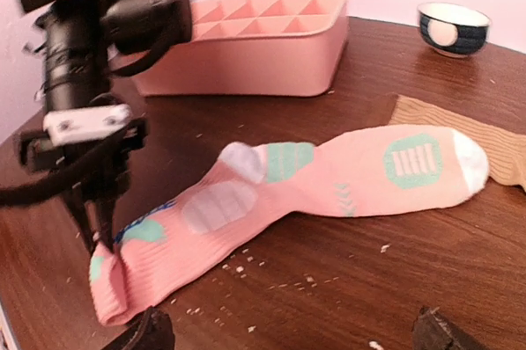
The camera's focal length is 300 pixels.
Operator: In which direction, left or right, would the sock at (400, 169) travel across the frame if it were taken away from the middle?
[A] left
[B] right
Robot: [B]
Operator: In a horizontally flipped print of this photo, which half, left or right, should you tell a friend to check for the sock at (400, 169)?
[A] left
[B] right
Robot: [A]
